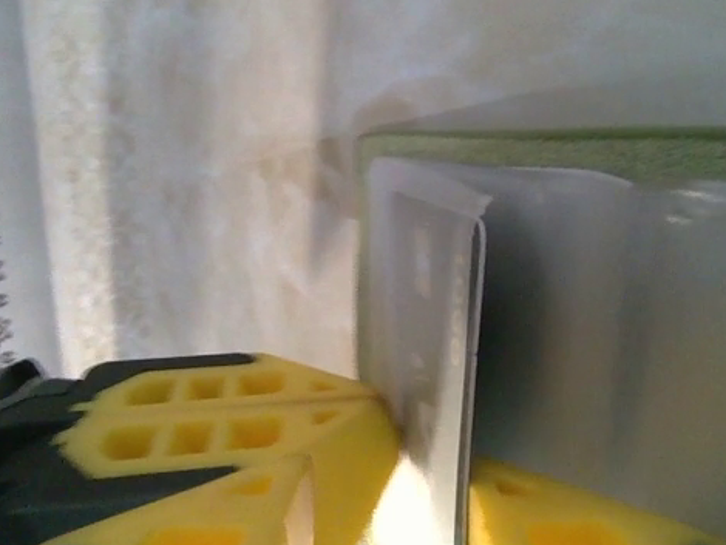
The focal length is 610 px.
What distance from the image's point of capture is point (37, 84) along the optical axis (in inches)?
19.84

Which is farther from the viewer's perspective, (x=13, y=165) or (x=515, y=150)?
(x=13, y=165)

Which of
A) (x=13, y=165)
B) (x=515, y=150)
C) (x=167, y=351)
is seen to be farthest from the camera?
(x=13, y=165)

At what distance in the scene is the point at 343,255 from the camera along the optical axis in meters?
0.153

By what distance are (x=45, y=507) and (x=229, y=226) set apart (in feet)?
0.400

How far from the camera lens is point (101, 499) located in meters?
0.102

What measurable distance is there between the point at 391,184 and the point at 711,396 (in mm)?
74

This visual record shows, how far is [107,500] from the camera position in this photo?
102mm

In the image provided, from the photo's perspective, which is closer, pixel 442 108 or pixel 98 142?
pixel 442 108

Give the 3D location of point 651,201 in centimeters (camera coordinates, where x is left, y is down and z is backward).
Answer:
(-4.0, -1.0, -8.2)

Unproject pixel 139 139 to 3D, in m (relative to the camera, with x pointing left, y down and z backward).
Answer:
(0.105, -0.063, -0.287)

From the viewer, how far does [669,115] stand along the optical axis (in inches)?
3.18

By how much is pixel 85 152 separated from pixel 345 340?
30.2cm

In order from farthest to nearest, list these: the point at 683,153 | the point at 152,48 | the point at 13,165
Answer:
the point at 13,165
the point at 152,48
the point at 683,153

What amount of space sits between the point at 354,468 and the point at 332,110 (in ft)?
0.274

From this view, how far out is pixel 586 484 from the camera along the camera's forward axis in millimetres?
95

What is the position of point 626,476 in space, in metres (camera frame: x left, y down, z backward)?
(-0.039, 0.030, -0.090)

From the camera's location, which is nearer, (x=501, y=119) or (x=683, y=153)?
(x=683, y=153)

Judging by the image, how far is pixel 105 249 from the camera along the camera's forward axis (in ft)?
1.224

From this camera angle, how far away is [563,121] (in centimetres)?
9.5

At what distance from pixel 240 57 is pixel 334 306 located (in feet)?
0.281

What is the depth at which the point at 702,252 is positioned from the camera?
0.252ft

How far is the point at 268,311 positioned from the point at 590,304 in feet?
0.401
